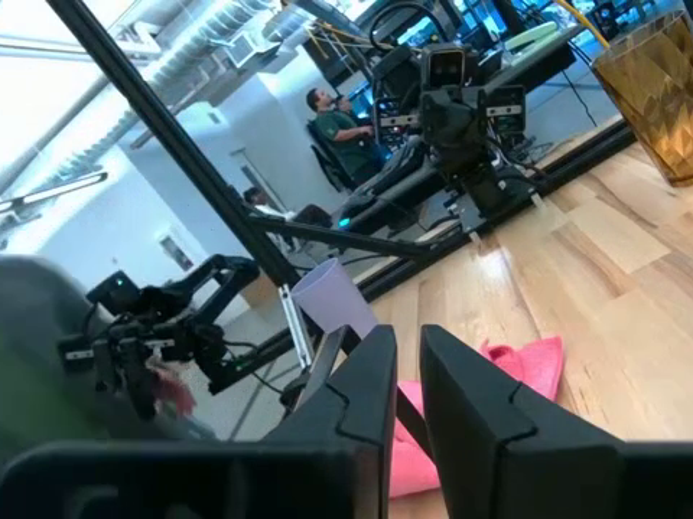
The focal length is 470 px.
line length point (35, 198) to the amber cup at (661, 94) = 521.2 cm
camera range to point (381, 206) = 120.7 cm
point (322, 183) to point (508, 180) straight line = 427.4 cm
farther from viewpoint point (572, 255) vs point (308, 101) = point (308, 101)
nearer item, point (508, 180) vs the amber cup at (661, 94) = the amber cup at (661, 94)
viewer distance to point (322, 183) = 493.2 cm
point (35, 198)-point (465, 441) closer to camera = point (465, 441)
